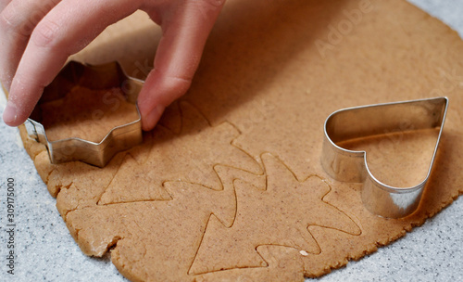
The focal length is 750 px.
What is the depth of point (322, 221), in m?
0.31
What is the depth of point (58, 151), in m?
0.32
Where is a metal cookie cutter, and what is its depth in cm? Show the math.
Position in the image: (376, 126)
Endpoints: (362, 200), (412, 100)
Size in the image = sqrt((412 - 362)**2 + (200 - 100)**2) = 112 px
Real size ~ 5.0 cm
Depth = focal length * real size / size in the image = 750 * 5.0 / 112 = 33.5 cm
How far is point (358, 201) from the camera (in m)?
0.32
